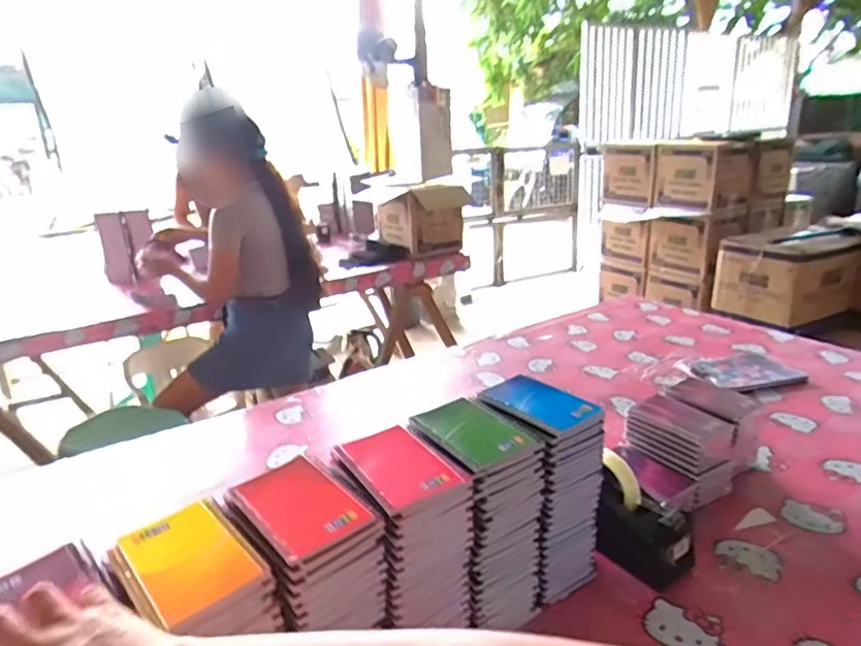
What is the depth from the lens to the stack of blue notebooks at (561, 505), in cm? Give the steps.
Opposite edges: (518, 375), (582, 586)
True size across the line of sight ≈ 27.8 cm
Apparent size = √((582 − 518)² + (586 − 375)²) = 220 px
Focal length ≈ 580 px
Distance = focal length × true size / apparent size = 580 × 27.8 / 220 = 73.3 cm
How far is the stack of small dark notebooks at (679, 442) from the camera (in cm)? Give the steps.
Opposite edges: (627, 409), (746, 469)
True size across the line of sight ≈ 21.4 cm
Apparent size = √((746 − 627)² + (469 − 409)²) = 133 px
Distance = focal length × true size / apparent size = 580 × 21.4 / 133 = 93.3 cm
